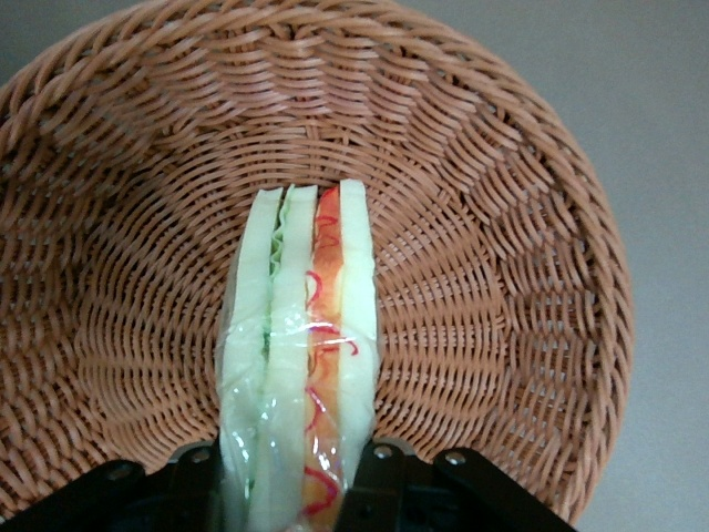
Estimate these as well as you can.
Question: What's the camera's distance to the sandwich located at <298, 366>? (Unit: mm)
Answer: 121 mm.

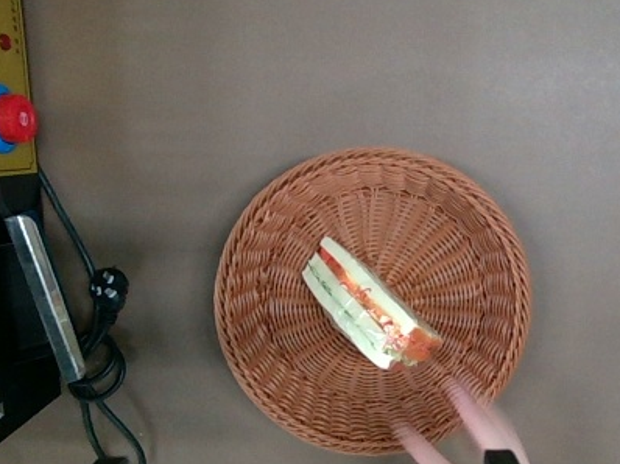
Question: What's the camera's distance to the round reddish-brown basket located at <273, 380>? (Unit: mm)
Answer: 593 mm.

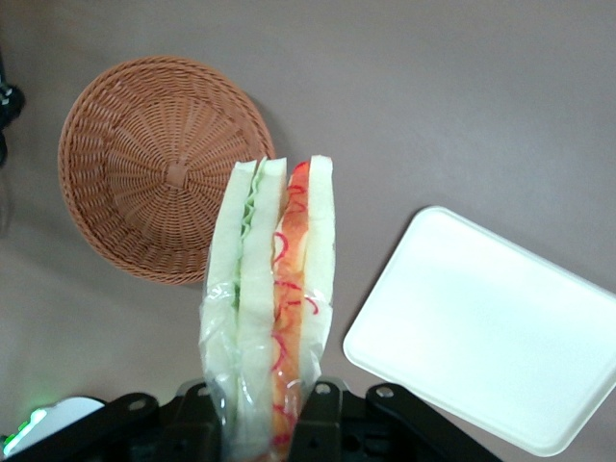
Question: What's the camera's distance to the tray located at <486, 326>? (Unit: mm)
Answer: 544 mm.

